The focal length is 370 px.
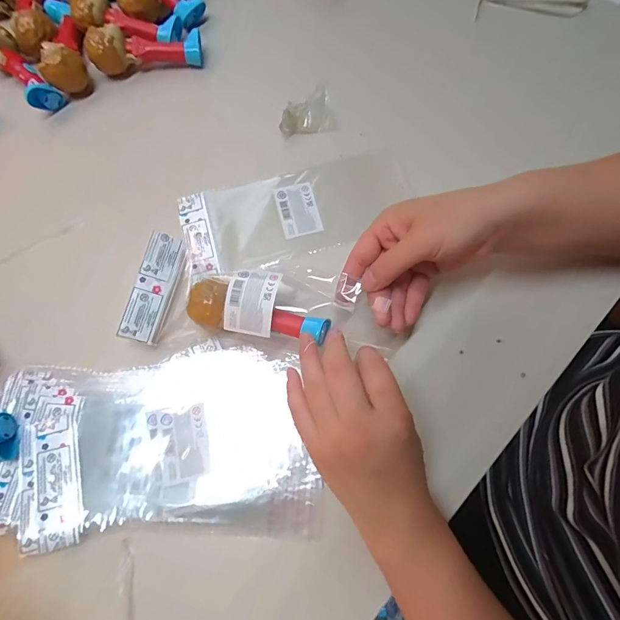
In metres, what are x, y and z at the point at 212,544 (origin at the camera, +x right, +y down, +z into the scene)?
(-0.076, 0.183, 0.286)

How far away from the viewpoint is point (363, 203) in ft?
1.26

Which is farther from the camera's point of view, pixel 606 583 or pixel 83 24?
pixel 83 24

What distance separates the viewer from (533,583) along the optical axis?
342 mm

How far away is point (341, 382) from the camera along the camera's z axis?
235 mm

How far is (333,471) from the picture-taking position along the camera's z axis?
24.2cm

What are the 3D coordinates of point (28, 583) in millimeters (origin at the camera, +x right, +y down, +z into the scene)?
(-211, 206, 276)

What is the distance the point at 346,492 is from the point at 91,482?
0.21 m

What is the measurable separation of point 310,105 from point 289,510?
0.40 m

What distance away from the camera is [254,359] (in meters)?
0.33

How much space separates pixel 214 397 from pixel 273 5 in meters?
0.53

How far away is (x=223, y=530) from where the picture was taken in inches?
11.28

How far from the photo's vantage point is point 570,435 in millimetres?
302

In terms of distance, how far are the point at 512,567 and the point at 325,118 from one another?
0.50 m

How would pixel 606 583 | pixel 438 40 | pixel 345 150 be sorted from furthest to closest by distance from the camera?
pixel 438 40
pixel 345 150
pixel 606 583

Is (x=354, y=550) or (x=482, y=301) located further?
(x=482, y=301)

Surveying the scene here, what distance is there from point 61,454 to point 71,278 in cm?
17.3

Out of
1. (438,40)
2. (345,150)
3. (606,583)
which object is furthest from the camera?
(438,40)

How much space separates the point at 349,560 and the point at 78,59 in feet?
1.81

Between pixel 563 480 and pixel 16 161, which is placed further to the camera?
pixel 16 161

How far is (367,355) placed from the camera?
0.874ft

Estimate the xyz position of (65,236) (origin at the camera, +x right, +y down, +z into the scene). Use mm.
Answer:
(-254, -77, 382)

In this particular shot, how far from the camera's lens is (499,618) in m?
0.24
